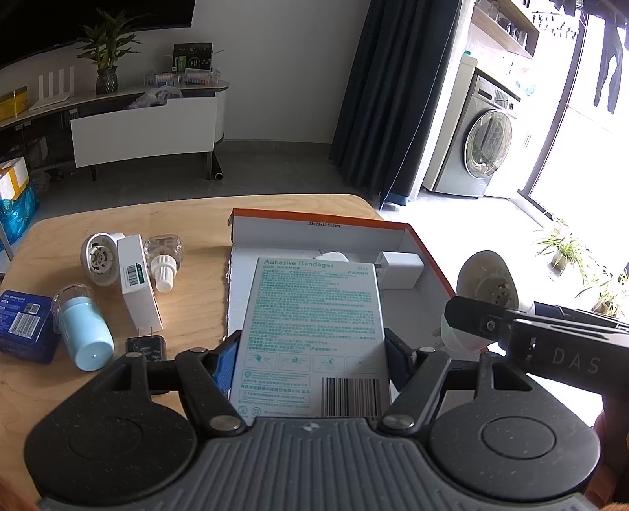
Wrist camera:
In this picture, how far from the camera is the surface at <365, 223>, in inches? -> Roughly 14.1 in.
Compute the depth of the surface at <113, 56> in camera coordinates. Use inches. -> Roughly 30.0 in.
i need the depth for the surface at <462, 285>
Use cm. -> Roughly 16.0 cm.
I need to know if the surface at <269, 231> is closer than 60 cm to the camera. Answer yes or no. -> Yes.
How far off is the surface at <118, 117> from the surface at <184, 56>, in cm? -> Roughly 50.6 cm.
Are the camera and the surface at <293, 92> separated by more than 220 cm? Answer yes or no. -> No.
